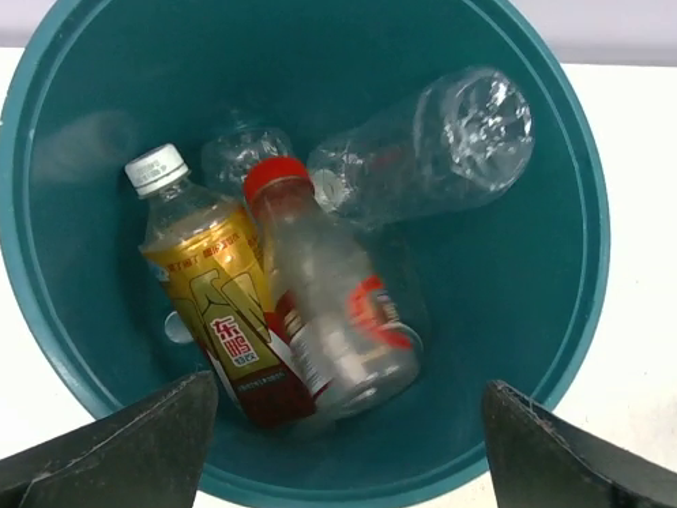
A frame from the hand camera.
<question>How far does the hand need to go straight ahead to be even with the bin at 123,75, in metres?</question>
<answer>0.15 m forward.</answer>
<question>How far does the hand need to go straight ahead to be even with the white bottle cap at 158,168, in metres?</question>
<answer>0.16 m forward.</answer>
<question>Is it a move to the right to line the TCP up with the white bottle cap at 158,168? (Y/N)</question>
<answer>N</answer>
